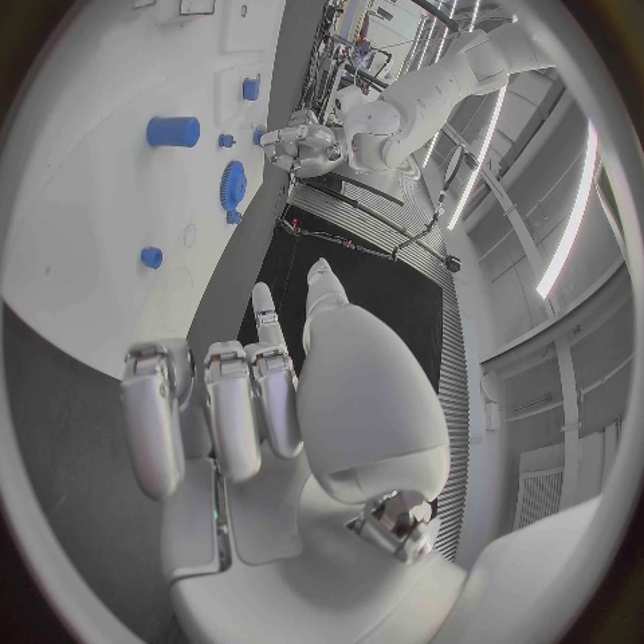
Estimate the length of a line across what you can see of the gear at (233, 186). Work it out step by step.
Physical span ≈ 8.2 cm
Edge pixels: (233, 161), (233, 224)
Span in the image = 224 - 161 = 63 px
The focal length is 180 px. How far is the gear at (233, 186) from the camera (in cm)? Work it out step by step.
Distance = focal length * physical span / span in the image = 180 * 8.2 / 63 = 23.4 cm
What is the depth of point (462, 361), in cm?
103.5
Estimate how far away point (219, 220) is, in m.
0.239
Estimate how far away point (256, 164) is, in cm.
30.7
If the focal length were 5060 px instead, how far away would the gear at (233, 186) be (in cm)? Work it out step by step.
Distance = focal length * physical span / span in the image = 5060 * 8.2 / 63 = 658.6 cm
